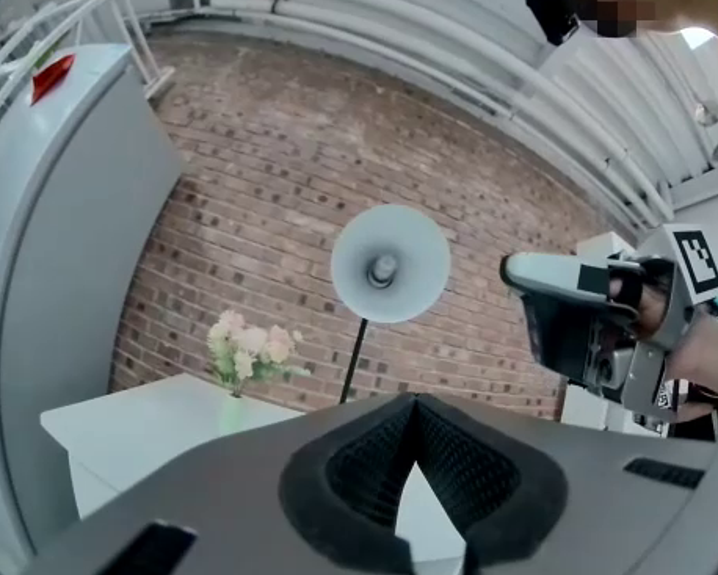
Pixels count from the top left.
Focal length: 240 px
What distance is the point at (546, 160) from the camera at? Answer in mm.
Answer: I'd estimate 1255 millimetres.
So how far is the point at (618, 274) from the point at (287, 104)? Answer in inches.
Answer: Roughly 55.5 inches in a straight line.
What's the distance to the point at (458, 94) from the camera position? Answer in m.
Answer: Roughly 1.172 metres.
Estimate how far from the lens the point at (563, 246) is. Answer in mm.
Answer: It's roughly 1155 millimetres from the lens.
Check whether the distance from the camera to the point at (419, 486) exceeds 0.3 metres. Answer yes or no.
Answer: Yes.
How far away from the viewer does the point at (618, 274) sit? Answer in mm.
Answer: Its depth is about 106 millimetres.
